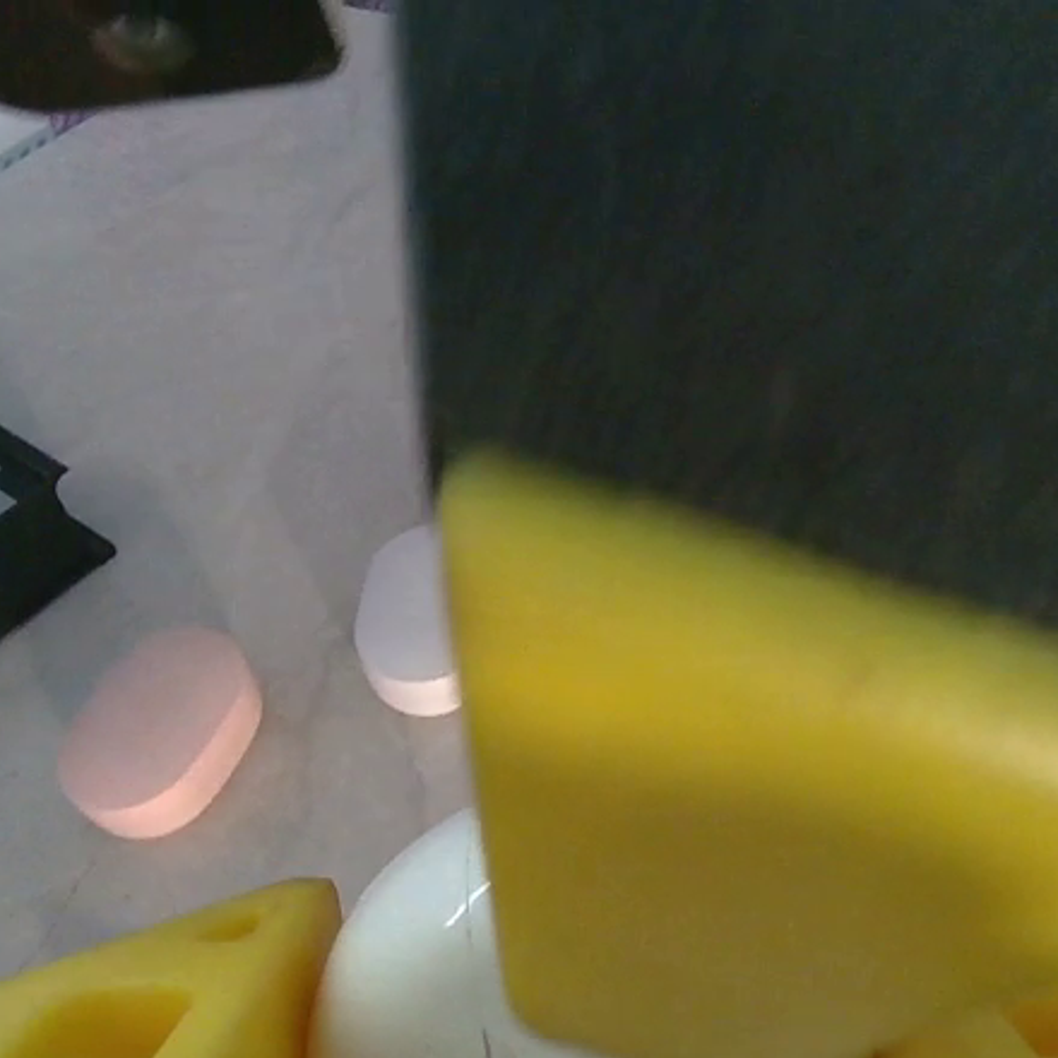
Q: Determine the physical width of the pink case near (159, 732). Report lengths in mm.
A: Roughly 45 millimeters
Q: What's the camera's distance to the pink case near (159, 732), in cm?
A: Roughly 25.2 centimeters
